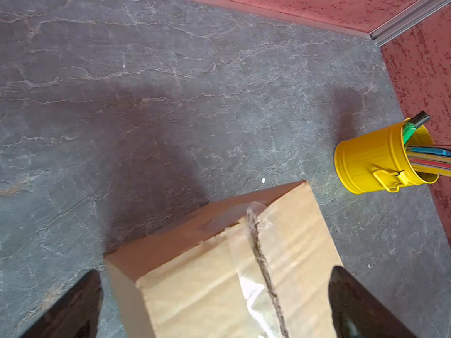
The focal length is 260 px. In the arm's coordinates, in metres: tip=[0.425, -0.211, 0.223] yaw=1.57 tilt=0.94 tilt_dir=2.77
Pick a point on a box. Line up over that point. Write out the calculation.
Box: at (219, 284)
Spot straight below the gripper: (172, 274)
Offset right in the picture ≈ 0.027 m
Offset up in the picture ≈ -0.006 m
Picture right, in the arm's axes = (cos(yaw), sin(yaw)) = (cos(1.57), sin(1.57)) = (0.001, 1.000)
Picture up, in the arm's axes = (-sin(yaw), cos(yaw)) = (-1.000, 0.001)
Move = offset right × picture right + offset up × picture up = 0.027 × (0.001, 1.000) + (-0.006) × (-1.000, 0.001) = (0.006, 0.027) m
New position = tip + move = (0.425, -0.211) + (0.006, 0.027) = (0.431, -0.184) m
Distance to move = √(0.006² + 0.027²) = 0.028 m
Lined up before moving (within 0.02 m)? 0.028 ≥ 0.02, so no
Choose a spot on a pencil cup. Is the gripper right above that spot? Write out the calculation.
Pencil cup: at (371, 160)
Spot straight below the gripper: (172, 274)
Offset right in the picture ≈ 0.341 m
Offset up in the picture ≈ 0.125 m
Picture right, in the arm's axes = (cos(yaw), sin(yaw)) = (cos(1.57), sin(1.57)) = (0.001, 1.000)
Picture up, in the arm's axes = (-sin(yaw), cos(yaw)) = (-1.000, 0.001)
Move = offset right × picture right + offset up × picture up = 0.341 × (0.001, 1.000) + 0.125 × (-1.000, 0.001) = (-0.125, 0.341) m
New position = tip + move = (0.425, -0.211) + (-0.125, 0.341) = (0.300, 0.130) m
Distance to move = √((-0.125)² + 0.341²) = 0.363 m
Lined up (within 0.02 m)? 0.363 ≥ 0.02, so no
